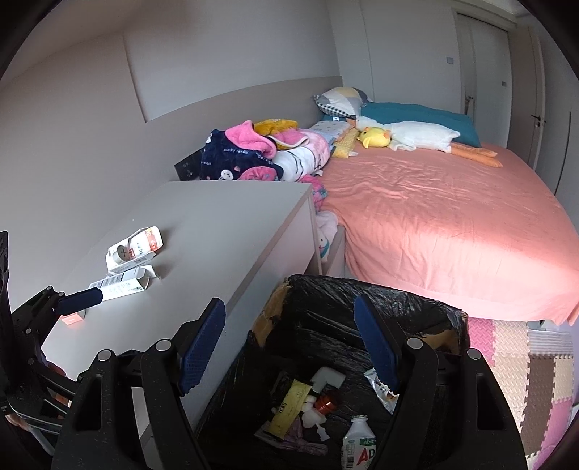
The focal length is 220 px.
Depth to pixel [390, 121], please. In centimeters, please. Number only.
135.6
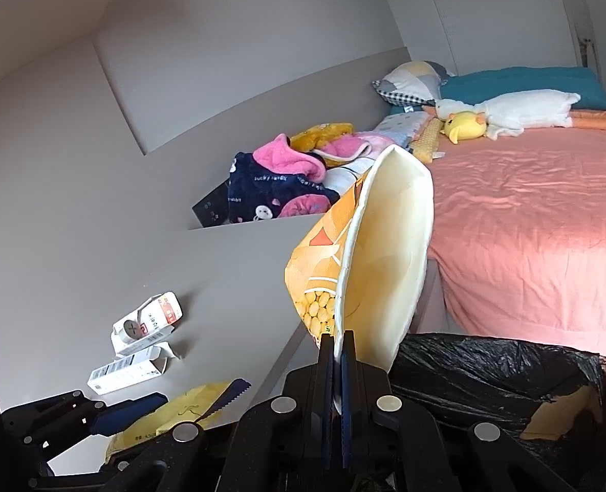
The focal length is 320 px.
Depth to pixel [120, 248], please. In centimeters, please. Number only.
61.1
